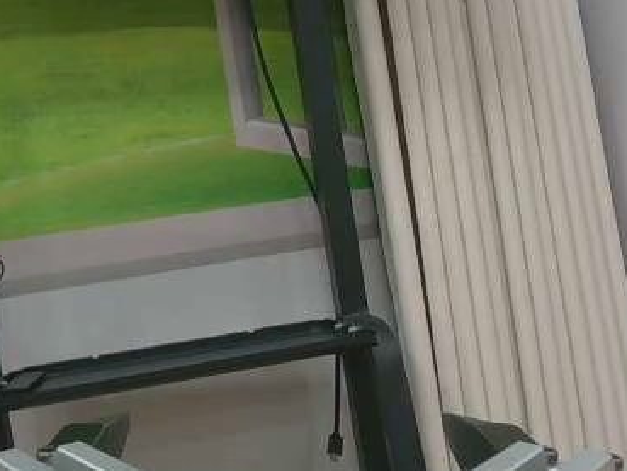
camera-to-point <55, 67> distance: 100.3 cm
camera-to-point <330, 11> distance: 111.0 cm
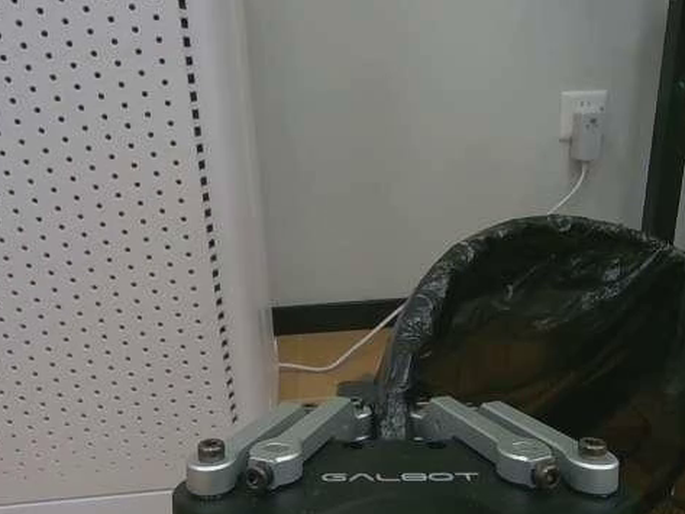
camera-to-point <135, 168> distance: 47.3 cm
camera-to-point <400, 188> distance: 104.9 cm
